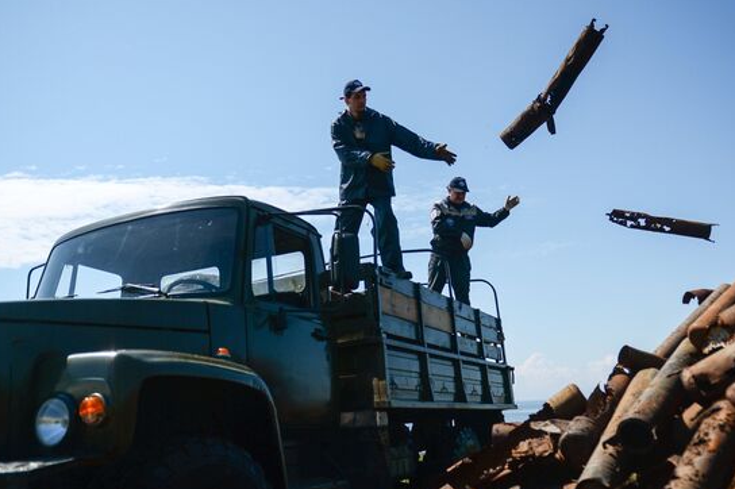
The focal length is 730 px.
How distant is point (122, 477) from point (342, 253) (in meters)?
2.16

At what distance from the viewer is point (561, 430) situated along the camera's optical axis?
15.4ft

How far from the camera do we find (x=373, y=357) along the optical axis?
5.76 meters

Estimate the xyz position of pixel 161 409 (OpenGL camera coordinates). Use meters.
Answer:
(-1.07, -0.86, -3.82)

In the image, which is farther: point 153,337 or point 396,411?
point 396,411

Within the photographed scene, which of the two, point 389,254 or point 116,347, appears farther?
point 389,254

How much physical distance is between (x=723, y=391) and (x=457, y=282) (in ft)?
19.3

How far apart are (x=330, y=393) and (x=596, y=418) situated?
2058 mm

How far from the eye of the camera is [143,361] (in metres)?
3.48

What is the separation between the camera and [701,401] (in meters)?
3.76

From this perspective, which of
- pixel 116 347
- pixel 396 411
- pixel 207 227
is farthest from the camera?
pixel 396 411

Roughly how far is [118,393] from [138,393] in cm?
12

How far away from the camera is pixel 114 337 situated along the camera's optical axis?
402 cm

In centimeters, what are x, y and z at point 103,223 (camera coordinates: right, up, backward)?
(-188, 15, -524)

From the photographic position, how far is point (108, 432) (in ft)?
10.7

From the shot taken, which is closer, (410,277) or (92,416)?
(92,416)

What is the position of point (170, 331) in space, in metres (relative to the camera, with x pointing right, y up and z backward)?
(-1.15, -0.51, -4.28)

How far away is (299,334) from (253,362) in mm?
589

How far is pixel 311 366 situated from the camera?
537cm

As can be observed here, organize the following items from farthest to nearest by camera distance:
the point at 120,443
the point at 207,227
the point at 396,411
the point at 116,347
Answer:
the point at 396,411, the point at 207,227, the point at 116,347, the point at 120,443

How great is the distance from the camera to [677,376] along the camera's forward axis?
3923 millimetres

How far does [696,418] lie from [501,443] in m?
1.44

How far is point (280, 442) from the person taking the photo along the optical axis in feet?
13.8
